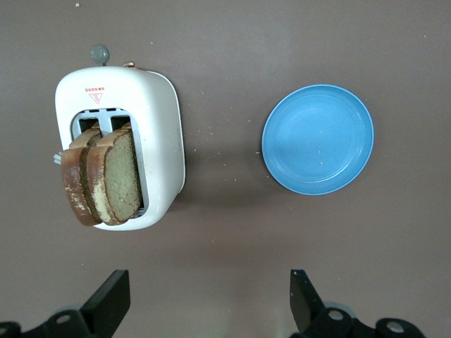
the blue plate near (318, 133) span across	19.8 cm
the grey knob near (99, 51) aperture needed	2.3 cm
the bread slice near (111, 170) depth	30.3 cm
